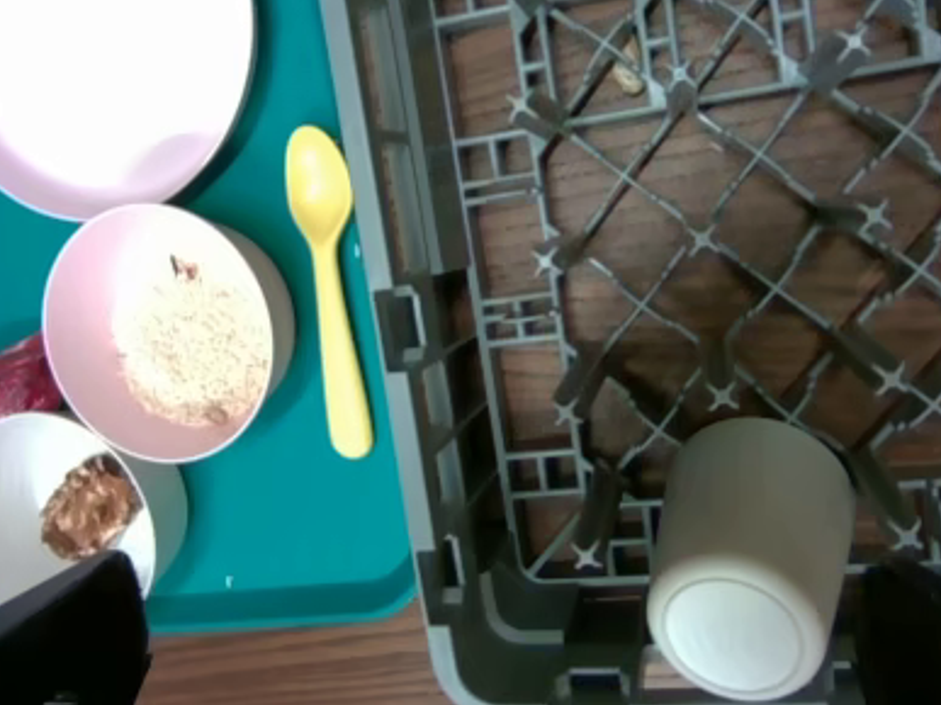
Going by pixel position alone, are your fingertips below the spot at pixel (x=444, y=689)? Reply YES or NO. NO
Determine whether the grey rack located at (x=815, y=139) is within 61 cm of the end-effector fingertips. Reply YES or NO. YES
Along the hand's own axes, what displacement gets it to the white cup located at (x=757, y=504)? right 8.8 cm, then down 10.2 cm, then forward 14.6 cm
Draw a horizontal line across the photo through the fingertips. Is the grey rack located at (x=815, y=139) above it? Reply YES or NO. YES
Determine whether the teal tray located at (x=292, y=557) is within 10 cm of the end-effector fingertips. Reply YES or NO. NO
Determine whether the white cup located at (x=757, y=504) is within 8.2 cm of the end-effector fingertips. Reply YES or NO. NO
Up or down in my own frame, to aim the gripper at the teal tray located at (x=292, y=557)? down
